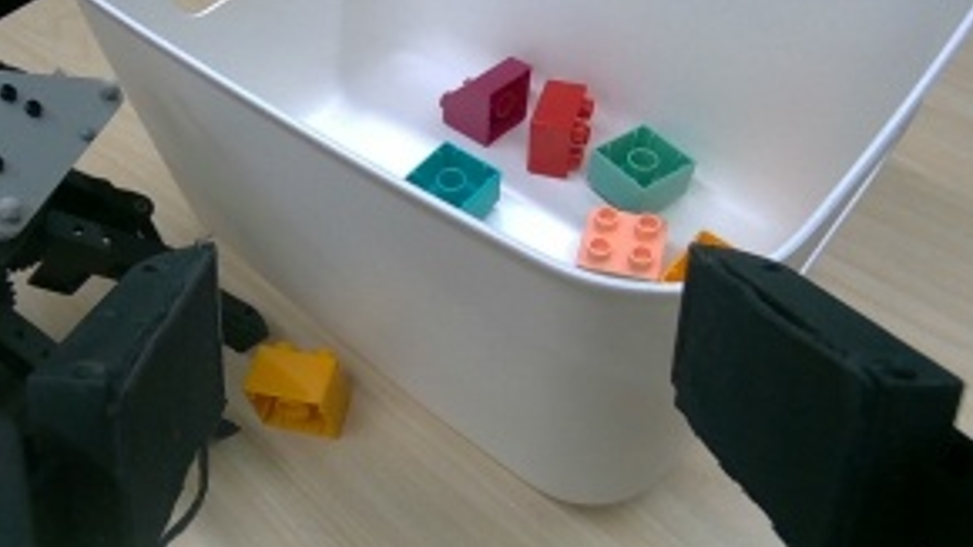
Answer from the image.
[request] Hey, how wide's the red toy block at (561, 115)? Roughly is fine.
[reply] 3 centimeters
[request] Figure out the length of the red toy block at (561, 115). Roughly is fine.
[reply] 4 centimeters
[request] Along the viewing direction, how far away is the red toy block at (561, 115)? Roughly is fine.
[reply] 32 centimeters
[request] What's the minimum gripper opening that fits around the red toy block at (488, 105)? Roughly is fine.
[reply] 4 centimeters
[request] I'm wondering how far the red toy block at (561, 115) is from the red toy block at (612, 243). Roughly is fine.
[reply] 7 centimeters
